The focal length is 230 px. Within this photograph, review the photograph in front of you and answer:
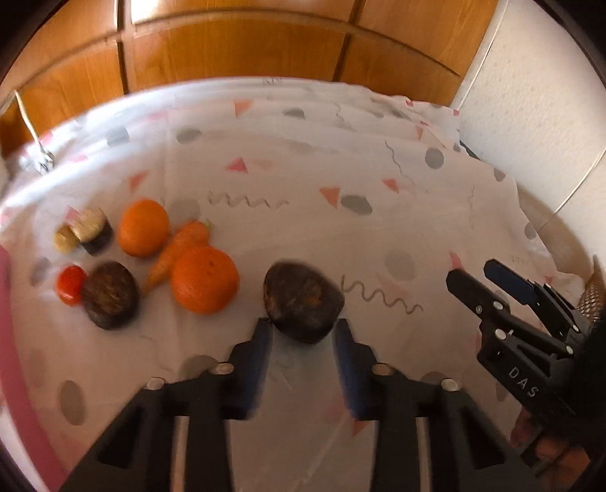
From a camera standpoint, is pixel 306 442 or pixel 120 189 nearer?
pixel 306 442

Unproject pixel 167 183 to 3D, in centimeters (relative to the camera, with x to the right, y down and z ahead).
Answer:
(-12.1, -7.2, 17.7)

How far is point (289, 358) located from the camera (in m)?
0.125

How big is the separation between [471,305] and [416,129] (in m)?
0.347

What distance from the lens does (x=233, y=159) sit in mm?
207

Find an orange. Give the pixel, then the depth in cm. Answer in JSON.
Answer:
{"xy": [205, 279], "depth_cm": 11.0}

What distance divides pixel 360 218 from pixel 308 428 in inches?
6.52

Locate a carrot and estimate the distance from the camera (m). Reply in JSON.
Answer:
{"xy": [178, 248], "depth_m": 0.132}

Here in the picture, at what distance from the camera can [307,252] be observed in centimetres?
16.7

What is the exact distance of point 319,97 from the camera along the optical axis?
0.318m

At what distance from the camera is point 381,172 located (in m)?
0.242

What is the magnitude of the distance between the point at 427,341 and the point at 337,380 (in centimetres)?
7.4

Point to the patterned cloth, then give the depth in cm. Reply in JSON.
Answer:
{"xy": [288, 159], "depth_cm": 22.3}

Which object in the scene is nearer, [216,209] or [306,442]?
[306,442]

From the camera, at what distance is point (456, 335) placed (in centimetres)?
14.9

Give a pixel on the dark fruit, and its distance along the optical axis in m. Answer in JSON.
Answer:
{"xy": [303, 301], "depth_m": 0.109}

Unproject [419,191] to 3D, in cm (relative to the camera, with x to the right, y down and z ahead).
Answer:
(14.0, -8.4, 23.8)

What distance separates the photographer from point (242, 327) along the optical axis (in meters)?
0.130

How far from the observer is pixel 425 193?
23.8 cm

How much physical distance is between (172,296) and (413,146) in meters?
0.303

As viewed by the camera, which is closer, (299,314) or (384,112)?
(299,314)
